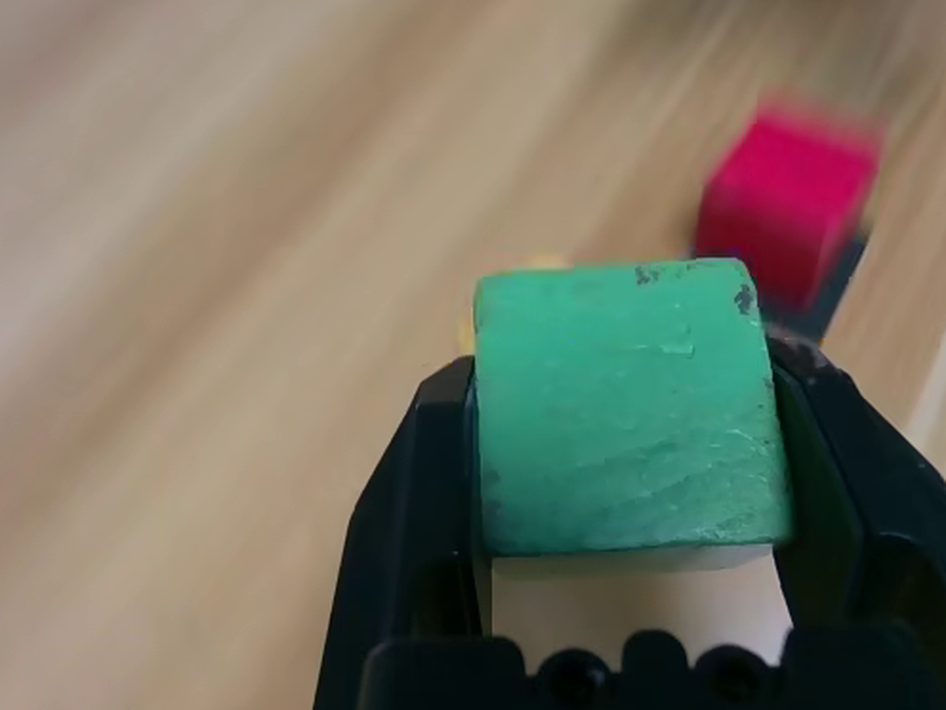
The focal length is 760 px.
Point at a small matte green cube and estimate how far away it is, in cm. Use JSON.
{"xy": [628, 405], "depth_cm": 10.9}
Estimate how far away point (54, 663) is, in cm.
20.7
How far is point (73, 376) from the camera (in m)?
0.252
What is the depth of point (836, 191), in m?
0.213
